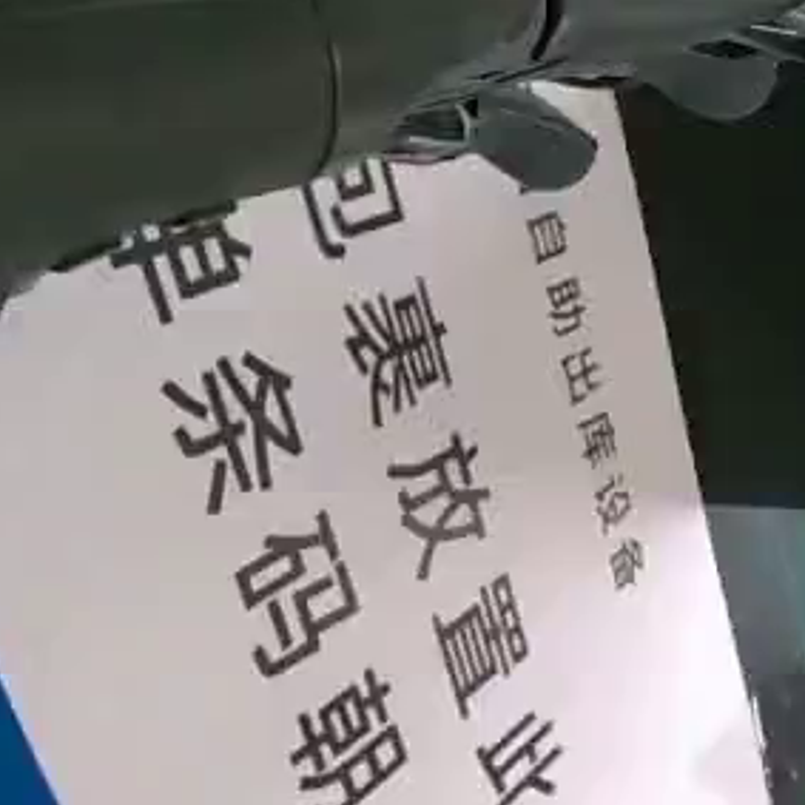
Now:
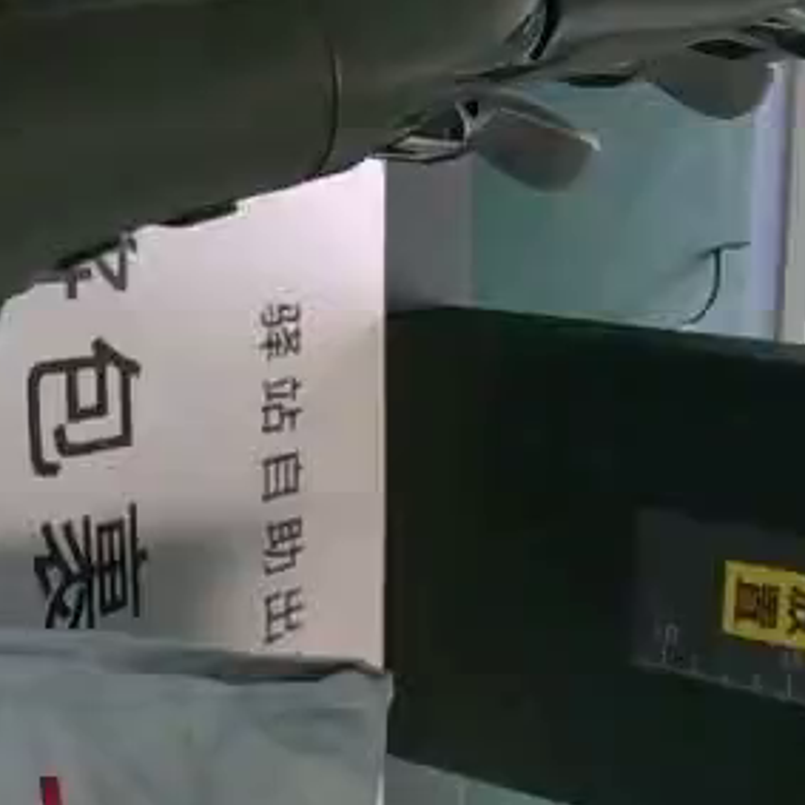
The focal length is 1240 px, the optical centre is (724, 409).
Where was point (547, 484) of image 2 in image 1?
out of view
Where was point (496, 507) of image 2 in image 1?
[761, 229]
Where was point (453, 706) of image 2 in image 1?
[762, 442]
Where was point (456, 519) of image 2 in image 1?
[723, 252]
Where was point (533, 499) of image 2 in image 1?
[797, 210]
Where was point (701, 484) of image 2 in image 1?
out of view
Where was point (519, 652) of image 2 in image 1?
out of view
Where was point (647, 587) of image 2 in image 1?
out of view
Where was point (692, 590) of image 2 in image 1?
out of view
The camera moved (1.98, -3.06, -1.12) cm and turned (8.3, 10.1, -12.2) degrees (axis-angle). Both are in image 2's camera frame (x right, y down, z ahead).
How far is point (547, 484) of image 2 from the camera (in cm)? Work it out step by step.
Same point in image 1: out of view, so can't triangulate
Estimated depth: about 33.5 cm
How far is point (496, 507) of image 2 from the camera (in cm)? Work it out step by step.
Same point in image 1: (761, 229)
Lens distortion: small
With the camera's turn undone = (761, 229) rotated by (-8.3, -10.1, 12.2) degrees = (561, 397)
Parallax in y = 397 - 507 = -110 px
Pixels from centre = 397 - 409 = -12 px
Depth = (focal length * move down - pixels from centre * move ahead) / parallax = (1240 * (-3.06) - (-12) * (-1.12)) / (-110) = (-3794.4 - 13.44) / (-110) = -3807.84 / (-110) = 34.6 cm
